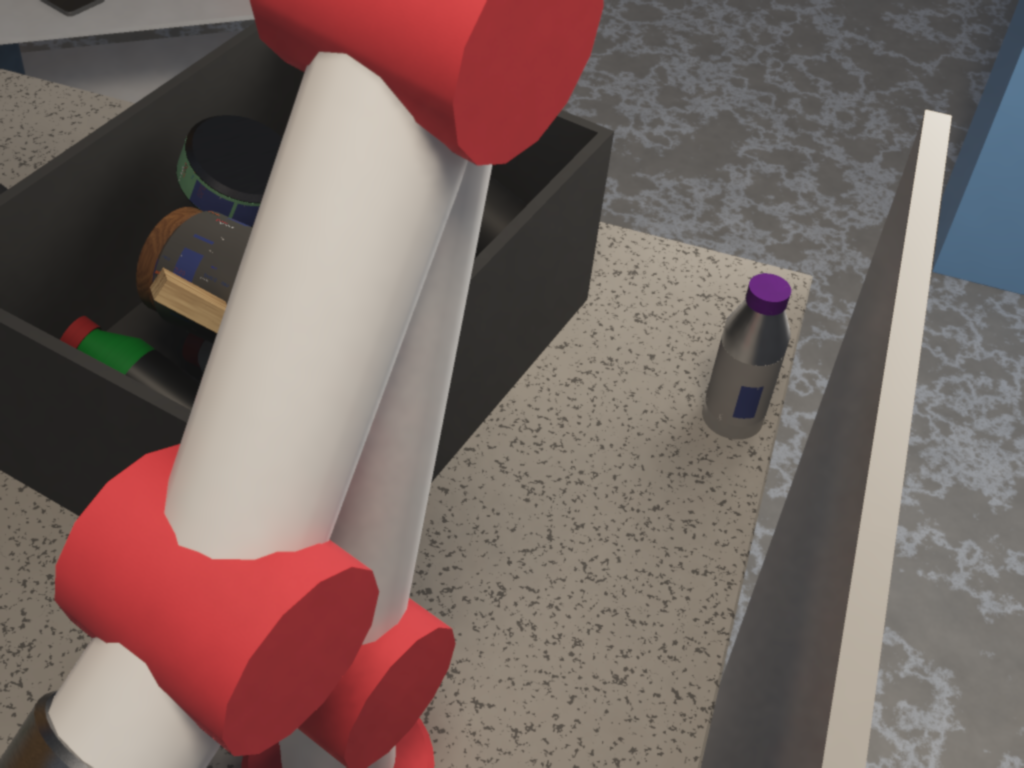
What's the distance to point column 877, row 93 from the camera position (cm)? -> about 282.2 cm
What distance separates the block at column 188, row 299 from the camera (cm)? -> about 85.7 cm
what is distance of the can at column 228, row 165 to the camera
Measure in cm. -> about 95.6 cm
